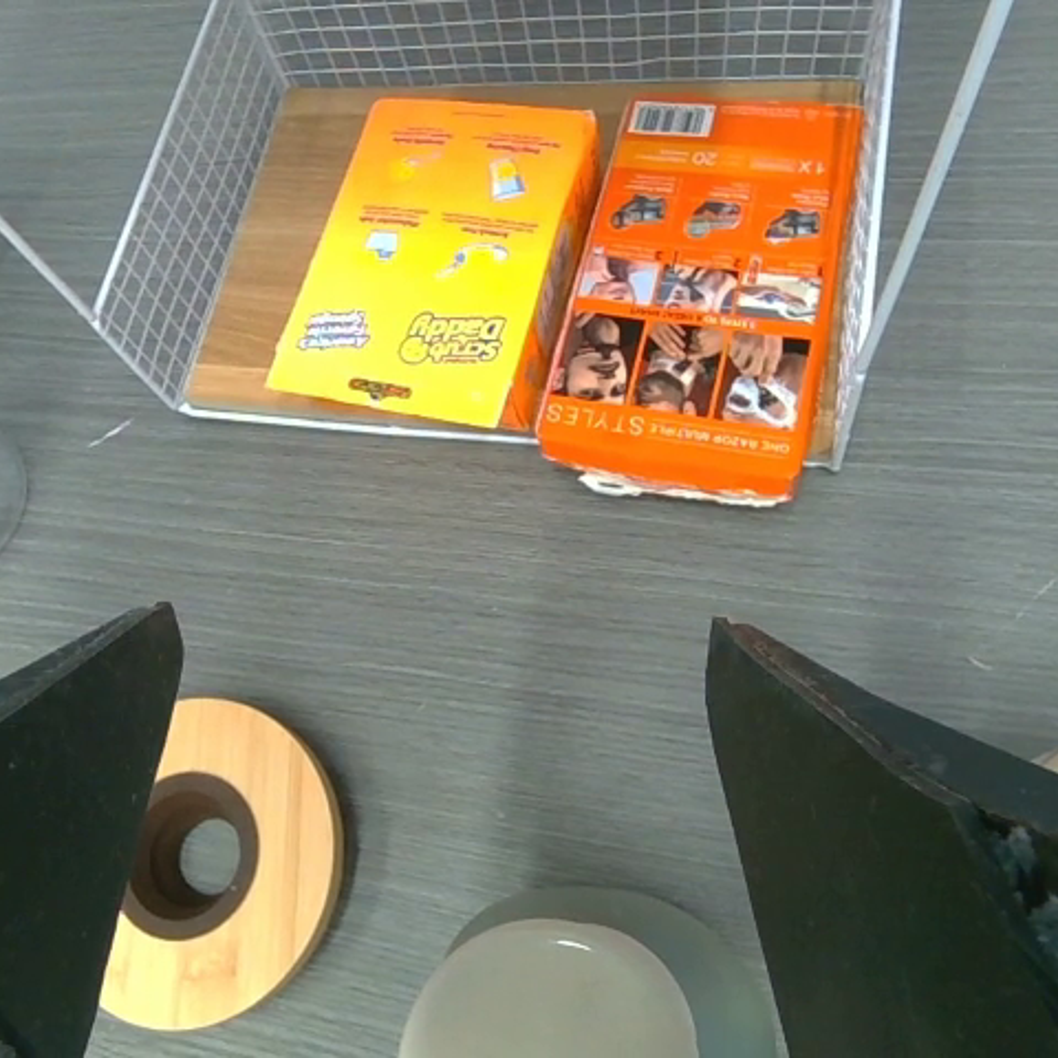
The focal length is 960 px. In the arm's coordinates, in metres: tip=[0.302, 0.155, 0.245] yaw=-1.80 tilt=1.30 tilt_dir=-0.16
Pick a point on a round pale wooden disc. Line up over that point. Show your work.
Round pale wooden disc: at (206, 948)
Going straight down, the gripper lands at: (600, 819)
Error right in the picture ≈ -0.142 m
Error up in the picture ≈ -0.046 m
Picture right, in the arm's axes = (cos(yaw), sin(yaw)) = (cos(-1.80), sin(-1.80)) = (-0.227, -0.974)
Picture up, in the arm's axes = (-sin(yaw), cos(yaw)) = (0.974, -0.227)
Move = error right × picture right + error up × picture up = -0.142 × (-0.227, -0.974) + (-0.046) × (0.974, -0.227) = (-0.013, 0.149) m
New position = tip + move = (0.302, 0.155) + (-0.013, 0.149) = (0.289, 0.304) m
Distance to move = √((-0.013)² + 0.149²) = 0.150 m
Lined up already (within 0.02 m)? 0.150 ≥ 0.02, so no
